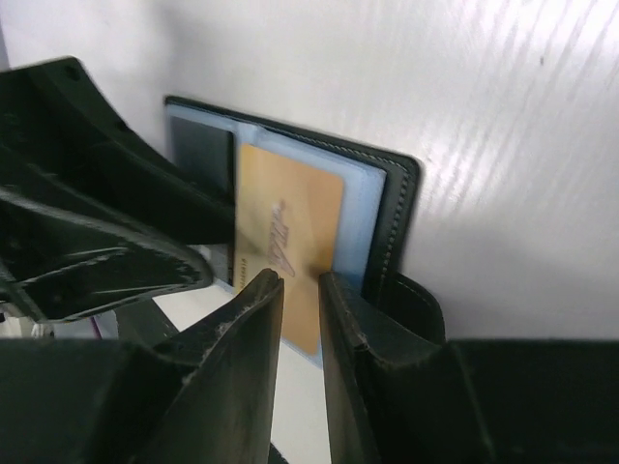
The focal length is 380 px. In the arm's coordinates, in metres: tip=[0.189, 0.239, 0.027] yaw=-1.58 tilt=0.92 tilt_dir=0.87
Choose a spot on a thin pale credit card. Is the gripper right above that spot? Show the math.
Thin pale credit card: at (288, 200)
Going straight down, the gripper lands at: (334, 262)
Gap right in the image ≈ -0.019 m
Gap up in the image ≈ 0.025 m
Image right, in the arm's axes = (cos(yaw), sin(yaw)) = (cos(-1.58), sin(-1.58)) = (-0.009, -1.000)
Image up, in the arm's axes = (-sin(yaw), cos(yaw)) = (1.000, -0.009)
Move = gap right · image right + gap up · image up = -0.019 · (-0.009, -1.000) + 0.025 · (1.000, -0.009) = (0.025, 0.019) m
Goal = tip + move = (0.189, 0.239) + (0.025, 0.019) = (0.214, 0.258) m
Length of the move = √(0.025² + 0.019²) = 0.031 m
Lined up (within 0.02 m)? 0.031 ≥ 0.02, so no
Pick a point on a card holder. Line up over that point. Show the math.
Card holder: at (402, 173)
Going straight down, the gripper lands at: (334, 262)
Gap right in the image ≈ 0.031 m
Gap up in the image ≈ 0.042 m
Image right, in the arm's axes = (cos(yaw), sin(yaw)) = (cos(-1.58), sin(-1.58)) = (-0.009, -1.000)
Image up, in the arm's axes = (-sin(yaw), cos(yaw)) = (1.000, -0.009)
Move = gap right · image right + gap up · image up = 0.031 · (-0.009, -1.000) + 0.042 · (1.000, -0.009) = (0.042, -0.031) m
Goal = tip + move = (0.189, 0.239) + (0.042, -0.031) = (0.231, 0.208) m
Length of the move = √(0.042² + (-0.031)²) = 0.052 m
Already lined up (within 0.02 m)? 0.052 ≥ 0.02, so no
